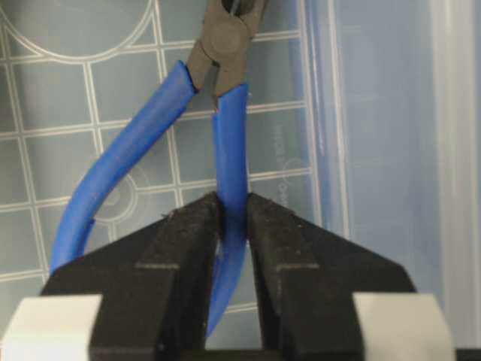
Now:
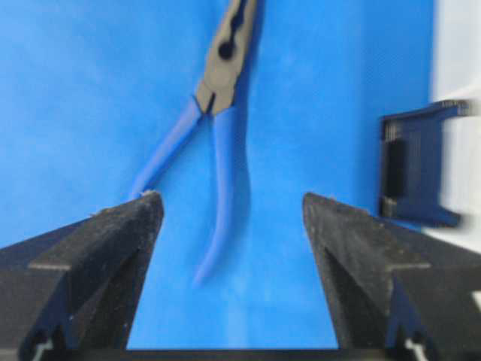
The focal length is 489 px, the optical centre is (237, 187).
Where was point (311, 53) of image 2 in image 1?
out of view
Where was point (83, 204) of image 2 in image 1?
out of view
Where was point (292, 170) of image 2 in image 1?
out of view
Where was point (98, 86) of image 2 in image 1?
out of view
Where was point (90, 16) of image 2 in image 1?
out of view
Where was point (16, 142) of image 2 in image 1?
out of view
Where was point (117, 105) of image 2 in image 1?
out of view
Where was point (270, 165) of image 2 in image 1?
out of view
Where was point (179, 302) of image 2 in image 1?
out of view
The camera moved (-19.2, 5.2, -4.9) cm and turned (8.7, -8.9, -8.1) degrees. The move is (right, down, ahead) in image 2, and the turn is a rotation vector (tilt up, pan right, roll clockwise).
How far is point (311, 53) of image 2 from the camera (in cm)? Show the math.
In image 1: out of view, so can't triangulate
Depth by eye ≈ 23.8 cm
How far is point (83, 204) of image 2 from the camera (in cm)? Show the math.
In image 1: out of view, so can't triangulate
Depth by eye ≈ 25.0 cm
